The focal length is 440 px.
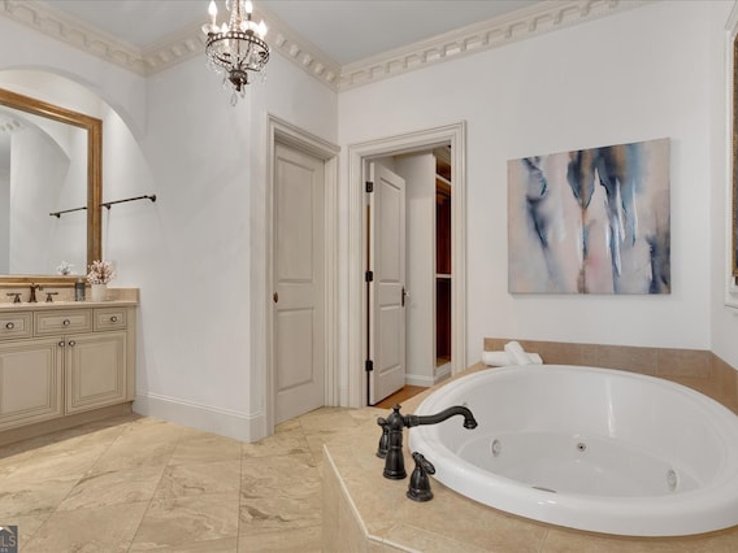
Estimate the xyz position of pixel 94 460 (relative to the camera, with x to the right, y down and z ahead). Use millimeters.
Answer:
(-1504, 1005, 2318)

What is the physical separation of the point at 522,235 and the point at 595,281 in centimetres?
47

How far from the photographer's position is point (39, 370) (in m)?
2.63

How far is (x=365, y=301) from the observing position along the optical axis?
3408 mm

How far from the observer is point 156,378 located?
3074 mm

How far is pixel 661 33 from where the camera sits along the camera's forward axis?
239cm

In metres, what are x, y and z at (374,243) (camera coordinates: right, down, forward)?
(0.04, -0.26, 3.45)

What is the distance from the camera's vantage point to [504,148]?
9.11 feet

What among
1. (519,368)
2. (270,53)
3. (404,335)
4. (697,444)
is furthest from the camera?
(404,335)

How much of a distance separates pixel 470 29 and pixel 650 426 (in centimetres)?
248

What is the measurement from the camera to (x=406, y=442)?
1384 millimetres

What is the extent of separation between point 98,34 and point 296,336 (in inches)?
95.5

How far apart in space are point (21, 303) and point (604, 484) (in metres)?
3.62

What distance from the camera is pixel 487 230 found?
111 inches

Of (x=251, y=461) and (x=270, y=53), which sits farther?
(x=270, y=53)

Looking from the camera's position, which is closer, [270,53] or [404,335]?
[270,53]

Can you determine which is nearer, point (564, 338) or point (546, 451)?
point (546, 451)

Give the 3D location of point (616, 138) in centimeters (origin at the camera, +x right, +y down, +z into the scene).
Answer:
(137, -77, 248)

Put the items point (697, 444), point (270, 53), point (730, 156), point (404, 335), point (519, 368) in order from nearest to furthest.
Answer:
point (697, 444), point (730, 156), point (519, 368), point (270, 53), point (404, 335)

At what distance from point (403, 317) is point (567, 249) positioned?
1757mm

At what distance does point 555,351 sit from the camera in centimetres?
259

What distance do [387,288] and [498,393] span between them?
1.72 metres

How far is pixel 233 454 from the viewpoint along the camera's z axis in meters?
2.43
